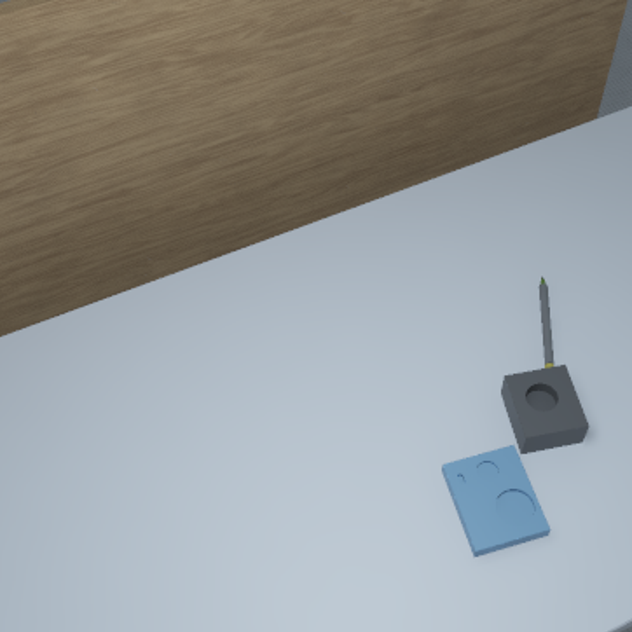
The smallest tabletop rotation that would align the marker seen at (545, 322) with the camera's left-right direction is 86 degrees.
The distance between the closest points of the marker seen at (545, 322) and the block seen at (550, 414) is 7mm.
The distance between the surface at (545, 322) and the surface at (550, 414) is 150mm.
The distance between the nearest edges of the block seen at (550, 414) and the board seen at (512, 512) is 8mm.
